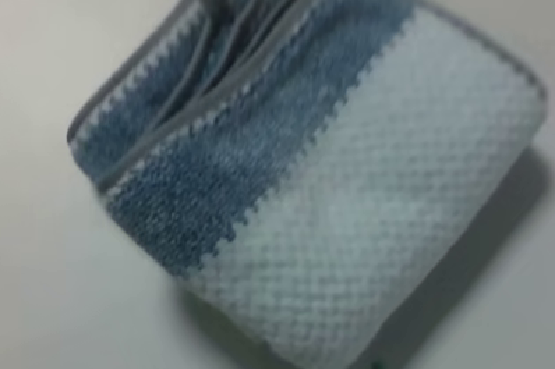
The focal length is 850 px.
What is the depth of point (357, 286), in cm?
37.4
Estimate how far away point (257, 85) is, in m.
0.371
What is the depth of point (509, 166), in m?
0.400
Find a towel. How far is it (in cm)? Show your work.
Pixel: (310, 151)
Edges: (160, 23), (449, 250)
Apparent size = sqrt((449 - 160)^2 + (250 - 23)^2) = 367 px
Actual size: about 17.6 cm
Distance = focal length * actual size / apparent size = 850 * 17.6 / 367 = 40.8 cm
